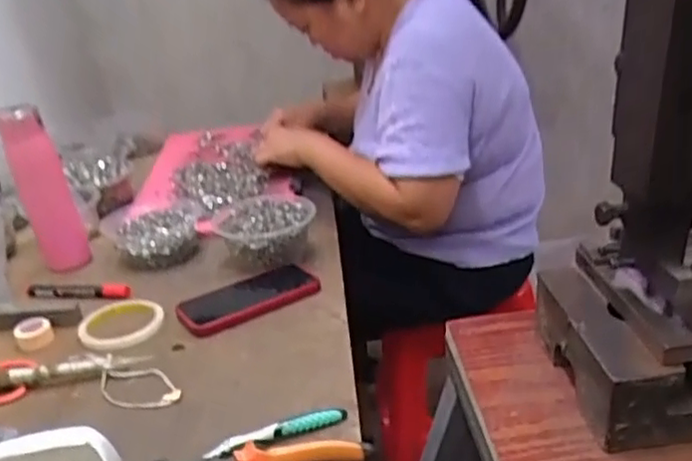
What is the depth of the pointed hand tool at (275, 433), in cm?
59.4
